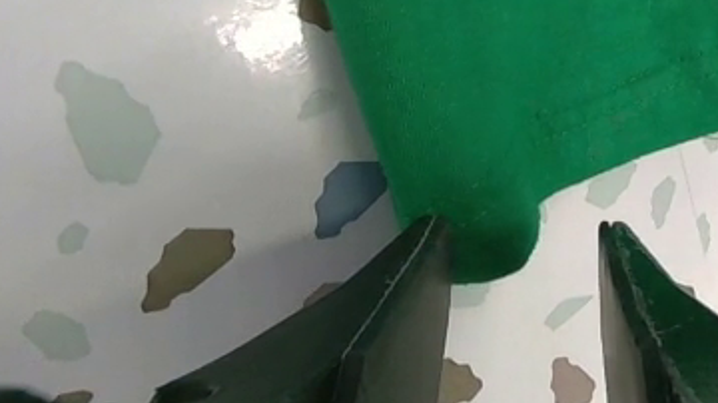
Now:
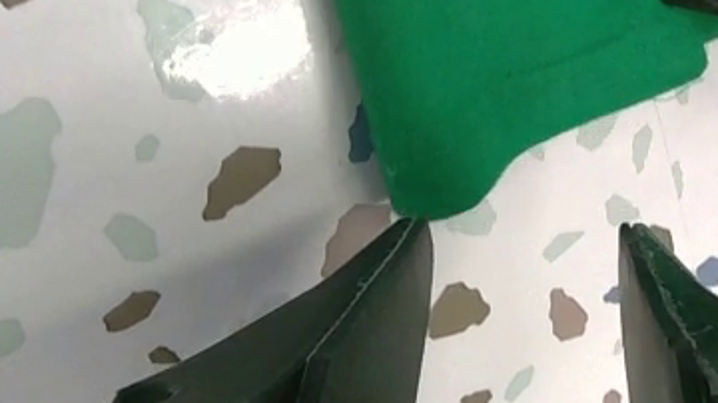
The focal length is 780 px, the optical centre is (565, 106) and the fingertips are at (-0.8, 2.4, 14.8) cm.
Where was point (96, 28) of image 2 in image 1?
[5, 109]
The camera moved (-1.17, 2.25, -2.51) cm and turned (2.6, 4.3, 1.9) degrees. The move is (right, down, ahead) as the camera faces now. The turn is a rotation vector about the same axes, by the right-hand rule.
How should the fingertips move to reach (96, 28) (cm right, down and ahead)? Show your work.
Match in image 1: (5, 109)
Lens distortion: small
Corrected for the turn = (5, 109) rotated by (-2.6, -4.3, -1.9) degrees = (-89, 166)
Disparity in x = -89 - 96 = -185 px
Pixels from centre = -89 - 565 = -654 px
Depth = (focal length * move right - pixels from centre * move ahead) / disparity = (780 * (-1.17) - (-654) * (-2.51)) / (-185) = (-912.6 - 1641.54) / (-185) = -2554.14 / (-185) = 13.8 cm
Right of the camera = (x - centre x) * depth / focal length = (96 - 565) * 13.8 / 780 = -8.3 cm
Down from the camera = (y - centre y) * depth / focal length = (28 - 106) * 13.8 / 780 = -1.4 cm
Offset = (right, down, depth) - fingertips = (-8.3, -1.4, 13.8) - (-0.8, 2.4, 14.8) = (-7.5, -3.8, -1.0) cm
Would closing now pinch that exact spot? no
